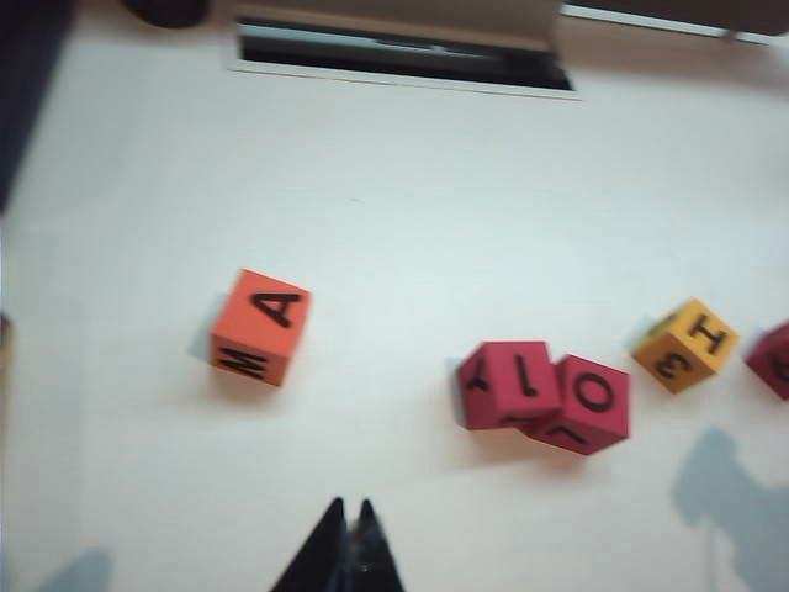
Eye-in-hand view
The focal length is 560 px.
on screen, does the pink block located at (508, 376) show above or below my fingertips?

above

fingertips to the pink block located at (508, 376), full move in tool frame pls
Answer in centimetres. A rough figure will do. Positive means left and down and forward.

-8, +15, +24

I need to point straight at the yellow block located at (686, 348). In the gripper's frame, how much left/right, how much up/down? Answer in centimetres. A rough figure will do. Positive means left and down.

-23, +17

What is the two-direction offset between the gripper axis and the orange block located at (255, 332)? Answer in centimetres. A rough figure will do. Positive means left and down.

+8, +11

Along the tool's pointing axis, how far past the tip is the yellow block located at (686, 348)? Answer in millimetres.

303

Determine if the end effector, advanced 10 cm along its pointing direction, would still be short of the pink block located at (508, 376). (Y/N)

Y

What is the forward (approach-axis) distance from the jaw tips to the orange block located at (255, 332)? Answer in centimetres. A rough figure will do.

23

